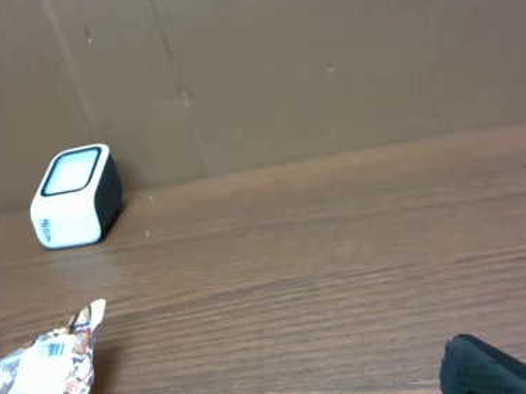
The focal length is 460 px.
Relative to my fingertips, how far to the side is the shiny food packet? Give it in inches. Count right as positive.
-5
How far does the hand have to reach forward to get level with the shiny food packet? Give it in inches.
7
